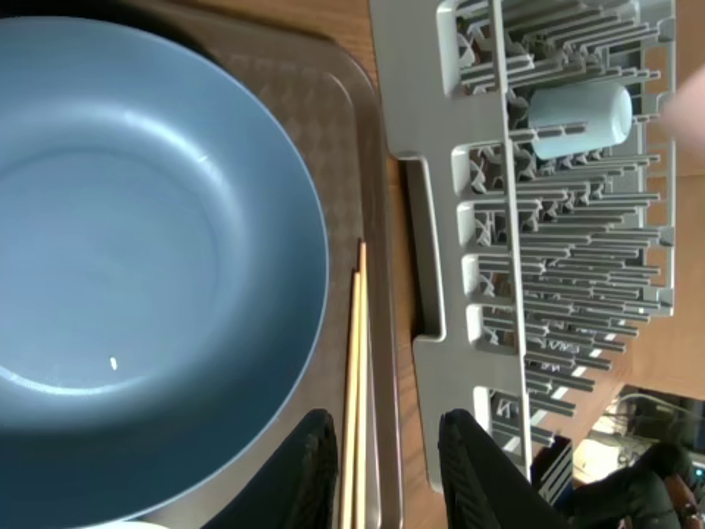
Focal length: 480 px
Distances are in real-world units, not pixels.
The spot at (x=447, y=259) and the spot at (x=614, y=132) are 8.9in apart.
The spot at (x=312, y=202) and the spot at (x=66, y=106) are 4.6in apart.
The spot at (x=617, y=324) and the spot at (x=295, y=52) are 23.2in apart.
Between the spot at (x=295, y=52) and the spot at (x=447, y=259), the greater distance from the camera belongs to the spot at (x=447, y=259).
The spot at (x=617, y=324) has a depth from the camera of 25.8in.
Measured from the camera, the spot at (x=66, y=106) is 8.5in away.
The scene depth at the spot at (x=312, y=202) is 10.4in.
